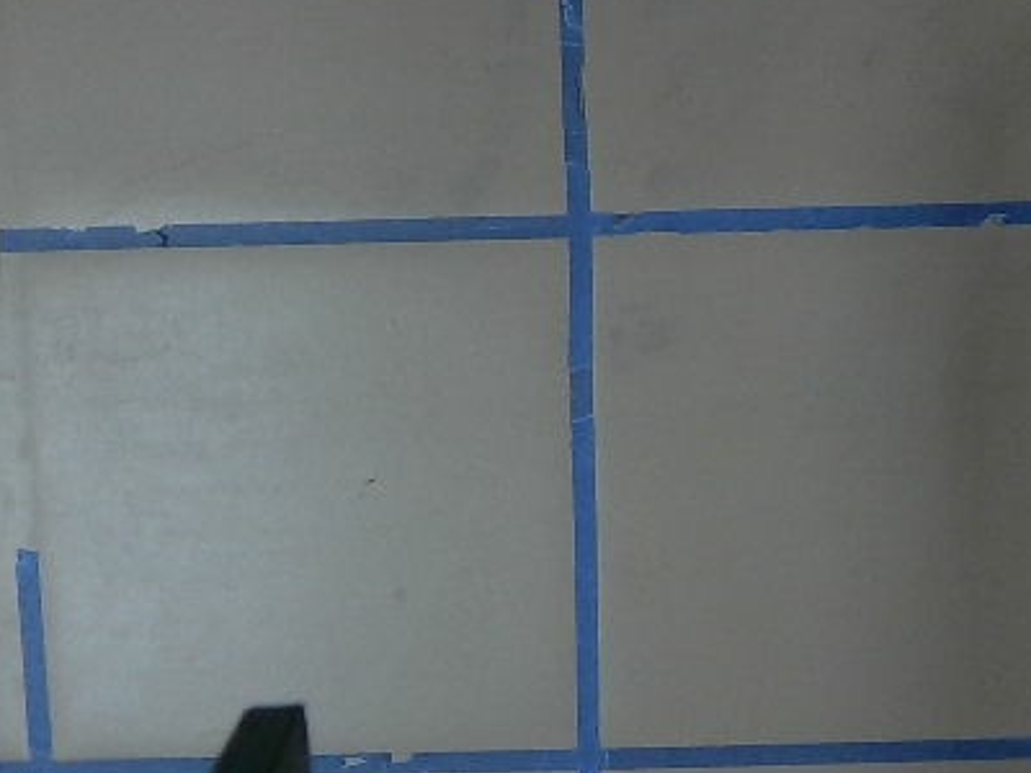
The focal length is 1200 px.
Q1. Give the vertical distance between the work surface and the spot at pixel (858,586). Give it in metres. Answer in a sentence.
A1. The spot at pixel (858,586) is 0.000 metres above the work surface.

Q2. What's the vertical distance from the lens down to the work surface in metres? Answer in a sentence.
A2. The lens's height over the work surface is 0.514 metres.

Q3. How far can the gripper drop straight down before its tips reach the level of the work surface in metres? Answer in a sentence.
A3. The fingertips are 0.361 metres off the work surface.

